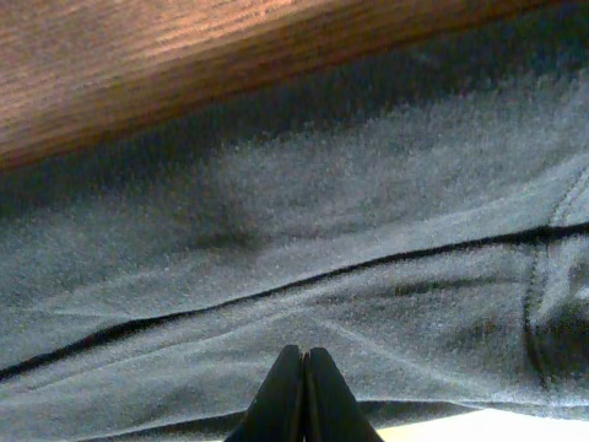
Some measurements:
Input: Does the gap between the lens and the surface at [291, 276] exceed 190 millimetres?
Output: no
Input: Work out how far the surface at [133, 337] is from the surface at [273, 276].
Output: 57 millimetres
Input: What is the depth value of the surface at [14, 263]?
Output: 114 millimetres
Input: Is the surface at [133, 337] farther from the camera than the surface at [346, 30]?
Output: yes
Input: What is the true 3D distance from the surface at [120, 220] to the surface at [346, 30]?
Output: 74 millimetres
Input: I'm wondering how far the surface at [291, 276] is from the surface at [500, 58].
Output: 78 millimetres
